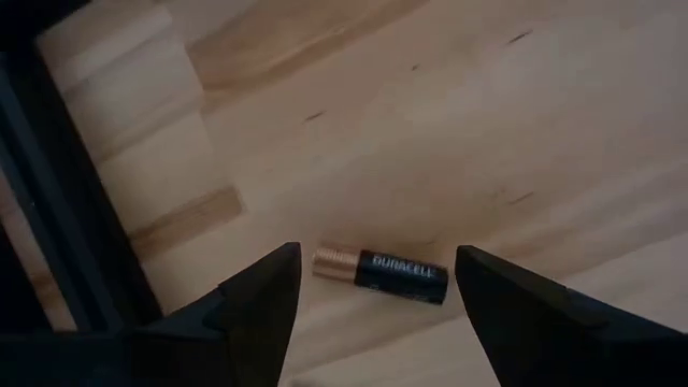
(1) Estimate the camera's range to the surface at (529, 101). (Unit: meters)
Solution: 0.124 m
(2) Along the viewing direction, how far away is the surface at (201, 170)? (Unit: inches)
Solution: 5.7 in
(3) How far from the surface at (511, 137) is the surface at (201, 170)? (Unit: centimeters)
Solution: 12.1 cm
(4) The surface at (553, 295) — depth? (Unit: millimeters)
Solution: 70 mm
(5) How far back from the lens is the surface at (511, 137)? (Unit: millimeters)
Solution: 126 mm
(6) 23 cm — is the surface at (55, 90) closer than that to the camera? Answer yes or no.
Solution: yes
